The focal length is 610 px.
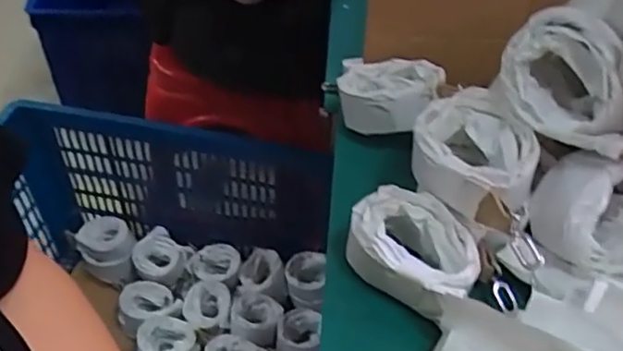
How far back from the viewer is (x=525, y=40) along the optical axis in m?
0.488

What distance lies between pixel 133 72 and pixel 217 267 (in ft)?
1.591

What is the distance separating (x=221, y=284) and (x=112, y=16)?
2.163 ft

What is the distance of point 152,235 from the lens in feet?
4.244

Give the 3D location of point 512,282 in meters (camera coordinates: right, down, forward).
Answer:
(0.163, 0.086, 0.495)

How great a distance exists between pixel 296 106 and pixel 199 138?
19.4cm

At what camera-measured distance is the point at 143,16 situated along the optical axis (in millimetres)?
1300

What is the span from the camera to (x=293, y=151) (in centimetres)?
112.1

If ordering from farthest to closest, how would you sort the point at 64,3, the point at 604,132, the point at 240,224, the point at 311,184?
the point at 64,3 > the point at 240,224 > the point at 311,184 > the point at 604,132

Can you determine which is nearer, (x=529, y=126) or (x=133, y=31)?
(x=529, y=126)

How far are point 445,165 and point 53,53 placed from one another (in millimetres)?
1401

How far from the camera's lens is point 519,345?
1.328 feet

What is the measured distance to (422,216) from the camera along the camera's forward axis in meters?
0.497

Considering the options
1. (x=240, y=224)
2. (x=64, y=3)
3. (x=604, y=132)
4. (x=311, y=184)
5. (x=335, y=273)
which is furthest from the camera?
(x=64, y=3)

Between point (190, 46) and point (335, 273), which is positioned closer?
point (335, 273)

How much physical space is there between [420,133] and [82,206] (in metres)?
1.036

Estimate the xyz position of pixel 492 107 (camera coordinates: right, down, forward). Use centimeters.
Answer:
(15.3, -5.8, 51.8)

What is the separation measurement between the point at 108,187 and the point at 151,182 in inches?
4.39

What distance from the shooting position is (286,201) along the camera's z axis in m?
1.187

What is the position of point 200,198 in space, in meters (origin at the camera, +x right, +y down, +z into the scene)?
(-0.228, 0.046, 1.249)

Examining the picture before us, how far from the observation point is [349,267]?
20.03 inches

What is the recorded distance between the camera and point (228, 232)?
1.307m

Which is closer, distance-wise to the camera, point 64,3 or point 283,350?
point 283,350
